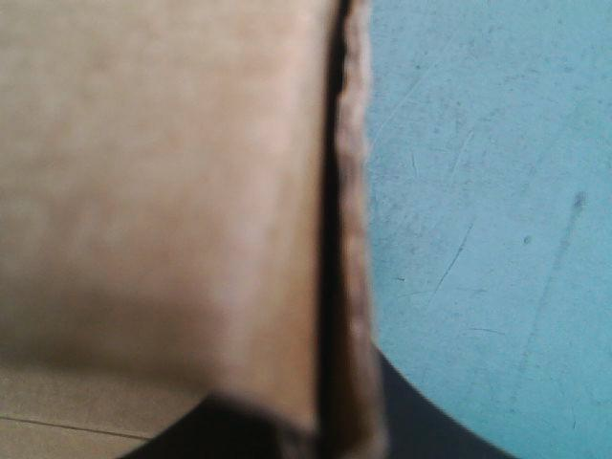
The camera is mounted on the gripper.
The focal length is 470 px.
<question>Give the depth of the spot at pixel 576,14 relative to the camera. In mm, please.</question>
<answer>277</answer>
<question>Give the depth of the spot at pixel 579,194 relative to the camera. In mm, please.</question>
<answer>270</answer>
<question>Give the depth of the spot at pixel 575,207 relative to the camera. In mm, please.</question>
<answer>269</answer>
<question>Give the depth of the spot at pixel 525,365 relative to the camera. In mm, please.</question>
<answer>263</answer>
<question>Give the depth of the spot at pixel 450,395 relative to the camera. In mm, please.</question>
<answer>262</answer>
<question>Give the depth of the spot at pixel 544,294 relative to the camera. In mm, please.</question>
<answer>266</answer>
